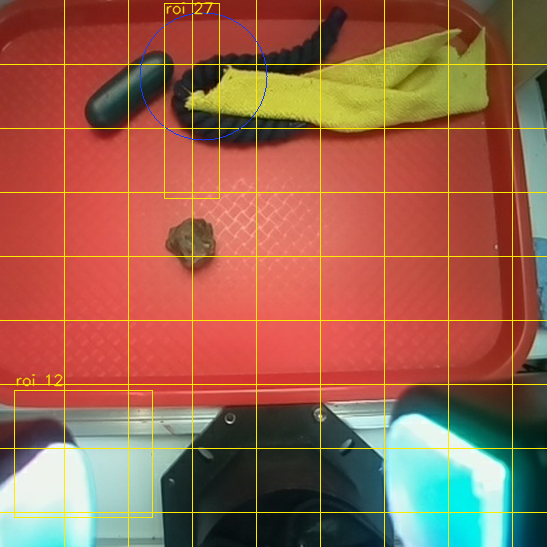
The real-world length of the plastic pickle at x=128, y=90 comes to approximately 0.074 m.
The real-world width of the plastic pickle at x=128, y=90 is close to 0.027 m.
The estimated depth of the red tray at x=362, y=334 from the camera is 0.287 m.
